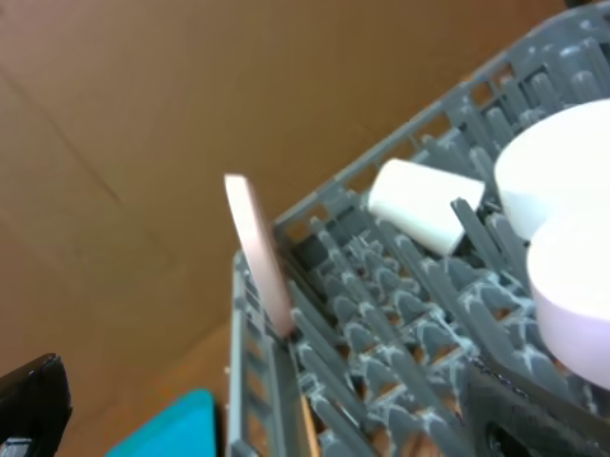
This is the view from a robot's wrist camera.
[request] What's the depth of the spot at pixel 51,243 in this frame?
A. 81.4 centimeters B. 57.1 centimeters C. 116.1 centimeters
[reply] B
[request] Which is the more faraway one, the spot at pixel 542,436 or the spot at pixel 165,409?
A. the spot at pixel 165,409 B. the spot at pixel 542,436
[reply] A
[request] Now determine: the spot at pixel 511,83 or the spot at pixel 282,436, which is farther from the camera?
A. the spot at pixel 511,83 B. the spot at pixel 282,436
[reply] A
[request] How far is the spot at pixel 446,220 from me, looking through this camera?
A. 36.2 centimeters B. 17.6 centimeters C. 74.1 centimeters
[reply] A
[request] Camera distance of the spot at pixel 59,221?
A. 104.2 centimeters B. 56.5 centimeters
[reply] B
